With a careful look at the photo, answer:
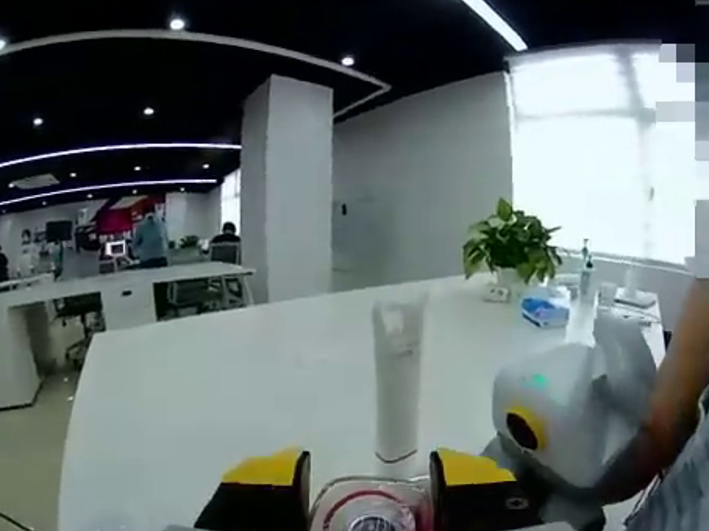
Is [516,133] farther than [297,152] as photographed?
No

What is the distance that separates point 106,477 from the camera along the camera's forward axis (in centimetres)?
23.1

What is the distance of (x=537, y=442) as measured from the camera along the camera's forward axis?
11.4cm

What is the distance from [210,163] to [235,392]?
5391mm

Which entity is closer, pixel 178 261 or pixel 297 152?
pixel 297 152

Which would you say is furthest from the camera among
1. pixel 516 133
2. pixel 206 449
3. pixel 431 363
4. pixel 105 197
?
pixel 105 197

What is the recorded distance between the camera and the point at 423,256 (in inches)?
122.93

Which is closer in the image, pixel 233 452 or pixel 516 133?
pixel 233 452

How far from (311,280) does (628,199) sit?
2808mm

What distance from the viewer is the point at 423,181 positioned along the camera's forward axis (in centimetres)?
308.5

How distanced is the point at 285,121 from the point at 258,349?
2.694 meters

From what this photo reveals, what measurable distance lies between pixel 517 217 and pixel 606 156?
146.3 centimetres

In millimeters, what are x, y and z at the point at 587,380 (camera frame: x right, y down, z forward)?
(98, 45, 107)

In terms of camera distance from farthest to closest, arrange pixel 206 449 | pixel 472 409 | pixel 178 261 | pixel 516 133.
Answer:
pixel 178 261
pixel 516 133
pixel 472 409
pixel 206 449

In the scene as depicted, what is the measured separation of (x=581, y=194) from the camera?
6.498ft

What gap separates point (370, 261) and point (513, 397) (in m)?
3.549

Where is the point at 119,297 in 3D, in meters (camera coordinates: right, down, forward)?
(-1.582, 0.168, 1.806)

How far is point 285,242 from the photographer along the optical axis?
2.945 meters

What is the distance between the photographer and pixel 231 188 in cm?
474.9

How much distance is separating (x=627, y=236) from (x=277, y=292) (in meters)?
2.909

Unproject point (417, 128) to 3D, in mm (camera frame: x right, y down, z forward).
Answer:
(626, -1396, 3109)

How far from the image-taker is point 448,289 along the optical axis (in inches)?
52.92

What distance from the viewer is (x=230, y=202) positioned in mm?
4738
